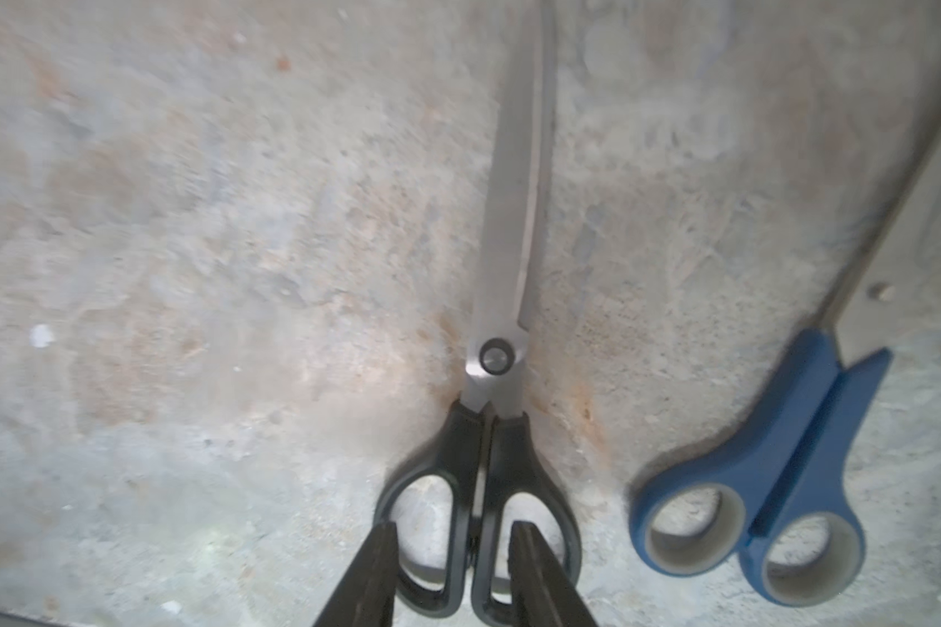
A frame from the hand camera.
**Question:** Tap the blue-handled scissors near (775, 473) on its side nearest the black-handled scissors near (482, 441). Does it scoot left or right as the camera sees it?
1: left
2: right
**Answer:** 2

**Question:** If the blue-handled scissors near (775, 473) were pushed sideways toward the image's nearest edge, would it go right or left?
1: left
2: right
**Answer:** 2

